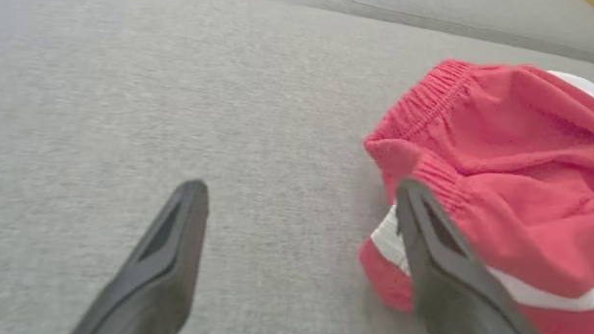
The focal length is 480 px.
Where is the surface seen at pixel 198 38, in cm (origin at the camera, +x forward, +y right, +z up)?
(31.5, -6.6, 8.6)

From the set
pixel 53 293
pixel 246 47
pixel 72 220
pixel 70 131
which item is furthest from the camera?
pixel 246 47

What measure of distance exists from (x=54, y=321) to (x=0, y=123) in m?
0.107

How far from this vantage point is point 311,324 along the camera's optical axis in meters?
0.176

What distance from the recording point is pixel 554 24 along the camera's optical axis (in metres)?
0.661

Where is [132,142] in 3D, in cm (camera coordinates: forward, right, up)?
(22.3, -7.7, 1.2)

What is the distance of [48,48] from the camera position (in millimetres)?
270

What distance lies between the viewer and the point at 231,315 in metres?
0.172

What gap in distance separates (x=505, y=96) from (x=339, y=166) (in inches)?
3.42

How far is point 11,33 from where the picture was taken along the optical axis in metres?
0.276

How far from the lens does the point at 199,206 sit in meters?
0.099

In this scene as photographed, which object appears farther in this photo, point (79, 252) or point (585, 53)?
point (585, 53)

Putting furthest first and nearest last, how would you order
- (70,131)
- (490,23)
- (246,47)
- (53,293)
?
(490,23) → (246,47) → (70,131) → (53,293)

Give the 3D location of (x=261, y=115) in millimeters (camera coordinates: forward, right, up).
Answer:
(258, -19, 29)

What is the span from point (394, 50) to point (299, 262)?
0.233m

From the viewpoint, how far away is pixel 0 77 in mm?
241

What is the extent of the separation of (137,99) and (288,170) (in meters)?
0.089

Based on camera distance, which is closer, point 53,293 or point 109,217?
point 53,293

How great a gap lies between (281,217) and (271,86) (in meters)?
0.102

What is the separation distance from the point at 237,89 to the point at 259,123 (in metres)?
0.033

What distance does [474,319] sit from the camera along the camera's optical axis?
2.85 inches

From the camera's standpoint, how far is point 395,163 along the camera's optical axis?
8.06 inches

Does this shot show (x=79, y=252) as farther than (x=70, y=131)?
No
